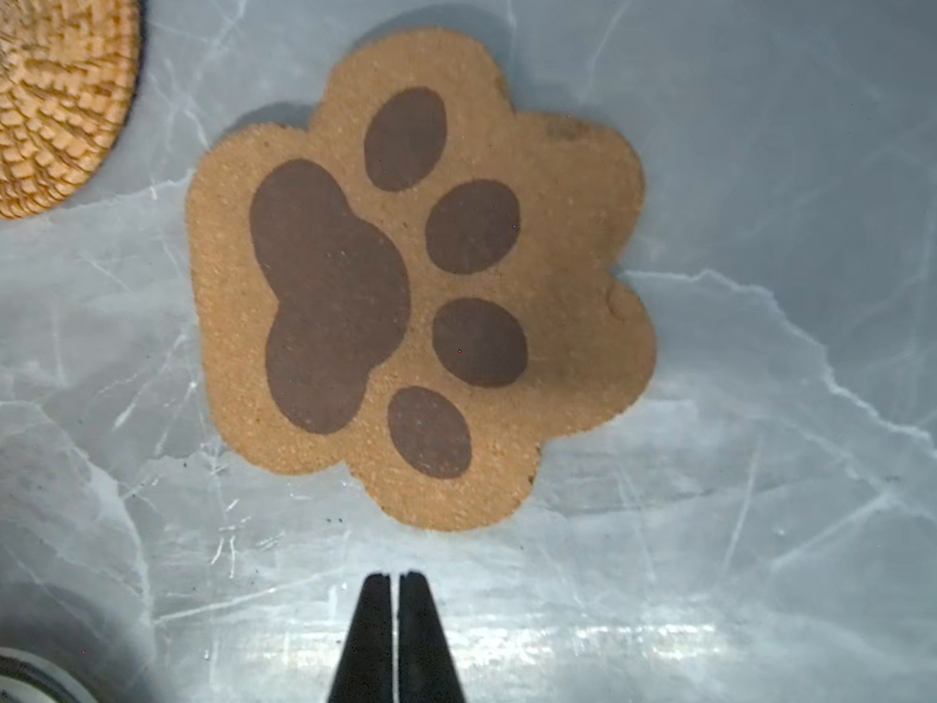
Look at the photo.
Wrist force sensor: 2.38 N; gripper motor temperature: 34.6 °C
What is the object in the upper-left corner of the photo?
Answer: A round woven coaster or mat
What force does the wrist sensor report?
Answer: The wrist force sensor reports 2.38 N.
Identify the one closer to the camera: the tan round rattan coaster near (x=1, y=30) or the brown cork-like paw-shaped coaster near (x=418, y=280).
Answer: The brown cork-like paw-shaped coaster.
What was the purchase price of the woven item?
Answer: The photo does not show what the woven item cost.
How wide is the brown cork-like paw-shaped coaster near (x=418, y=280), for grasping purposes (cm)? No need to be exact. Say it as you would aloud.
Answer: Eleven centimetres.
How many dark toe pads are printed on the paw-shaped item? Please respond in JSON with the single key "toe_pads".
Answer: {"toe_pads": 4}
